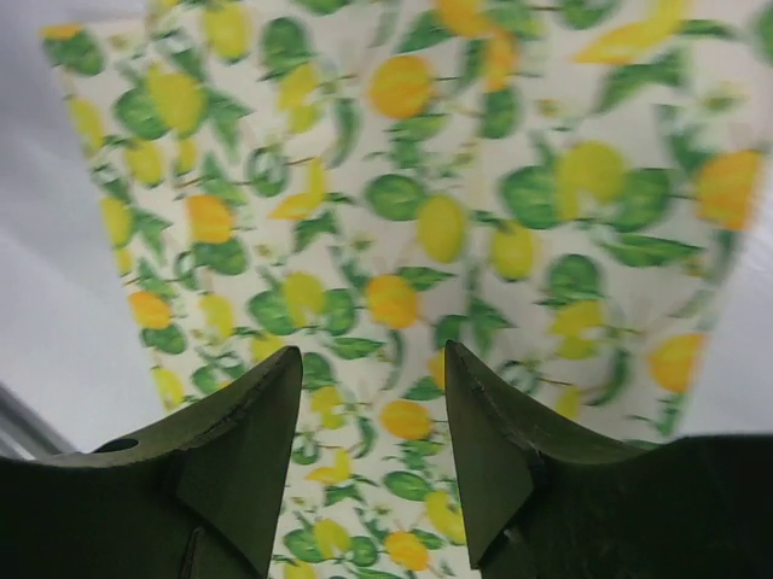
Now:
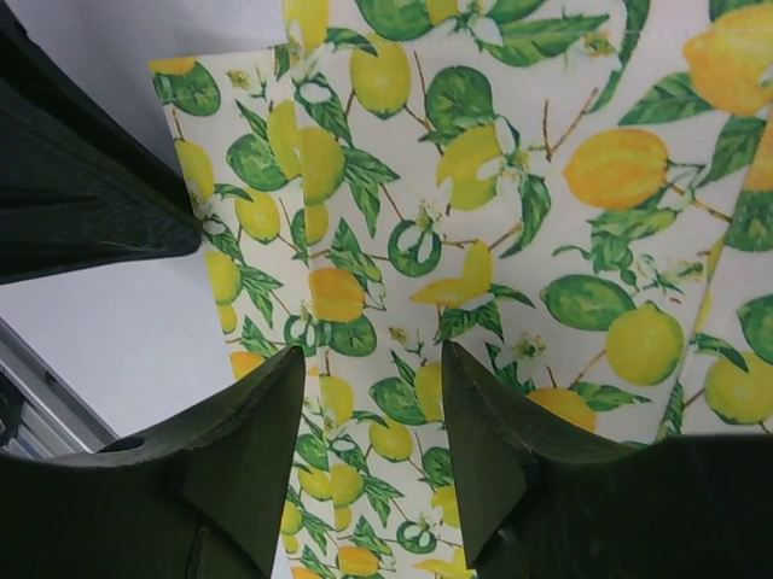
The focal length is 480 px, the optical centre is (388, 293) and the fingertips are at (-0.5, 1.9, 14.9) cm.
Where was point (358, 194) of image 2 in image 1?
[217, 130]
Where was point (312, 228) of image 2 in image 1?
[183, 160]
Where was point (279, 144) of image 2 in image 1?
[156, 97]
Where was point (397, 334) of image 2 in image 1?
[263, 251]
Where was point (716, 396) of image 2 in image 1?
[498, 261]
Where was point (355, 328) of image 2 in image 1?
[229, 249]
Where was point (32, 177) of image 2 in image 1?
out of view
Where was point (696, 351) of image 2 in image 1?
[478, 226]
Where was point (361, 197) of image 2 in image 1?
[220, 132]
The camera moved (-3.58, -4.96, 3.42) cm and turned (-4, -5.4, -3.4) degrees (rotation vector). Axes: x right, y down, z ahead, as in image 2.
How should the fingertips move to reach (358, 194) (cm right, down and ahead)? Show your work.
Match in image 1: (217, 130)
Lens distortion: small
Without the rotation = (217, 130) rotated by (4, 5.4, 3.4) degrees = (273, 88)
Shift in y = 88 − 194 = -106 px
Pixels from centre = 88 − 293 = -205 px
Depth = (focal length × move down − pixels from centre × move ahead) / shift = (480 × (-4.96) − (-205) × 3.42) / (-106) = (-2380.8 − (-701.1)) / (-106) = -1679.7 / (-106) = 15.8 cm
Right of the camera = (x − centre x) × depth / focal length = (358 − 388) × 15.8 / 480 = -1.0 cm
Down from the camera = (y − centre y) × depth / focal length = (194 − 293) × 15.8 / 480 = -3.3 cm
From the fingertips = (right, down, depth) − fingertips = (-1.0, -3.3, 15.8) − (-0.5, 1.9, 14.9) = (-0.5, -5.2, 0.9) cm
Is that point where the fingertips would close? no
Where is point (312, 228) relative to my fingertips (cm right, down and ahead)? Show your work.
Match in image 1: (183, 160)
Lens distortion: small
Without the rotation = (183, 160) rotated by (4, 5.4, 3.4) degrees = (240, 118)
Shift in y = 118 − 228 = -110 px
Pixels from centre = 118 − 293 = -175 px
Depth = (focal length × move down − pixels from centre × move ahead) / shift = (480 × (-4.96) − (-175) × 3.42) / (-110) = (-2380.8 − (-598.5)) / (-110) = -1782.3 / (-110) = 16.2 cm
Right of the camera = (x − centre x) × depth / focal length = (312 − 388) × 16.2 / 480 = -2.6 cm
Down from the camera = (y − centre y) × depth / focal length = (228 − 293) × 16.2 / 480 = -2.2 cm
From the fingertips = (right, down, depth) − fingertips = (-2.6, -2.2, 16.2) − (-0.5, 1.9, 14.9) = (-2.1, -4.1, 1.3) cm
Is that point where the fingertips would close? no
